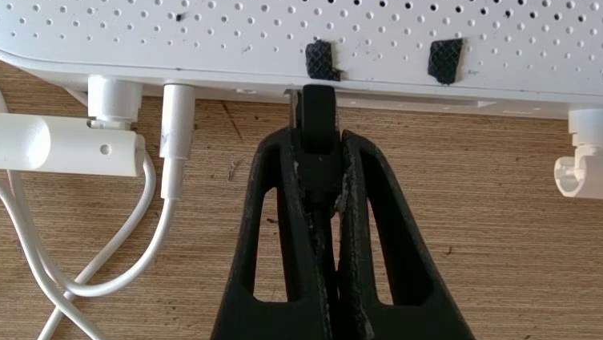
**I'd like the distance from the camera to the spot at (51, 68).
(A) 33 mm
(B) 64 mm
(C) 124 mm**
C

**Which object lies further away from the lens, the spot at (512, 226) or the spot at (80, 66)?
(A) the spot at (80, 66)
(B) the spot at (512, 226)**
B

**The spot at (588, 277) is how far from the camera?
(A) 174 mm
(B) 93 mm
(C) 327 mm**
A

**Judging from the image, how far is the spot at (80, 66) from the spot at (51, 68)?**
7 mm

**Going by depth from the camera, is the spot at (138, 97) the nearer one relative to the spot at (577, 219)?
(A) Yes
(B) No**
A

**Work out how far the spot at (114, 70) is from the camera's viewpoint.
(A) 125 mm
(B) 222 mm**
A

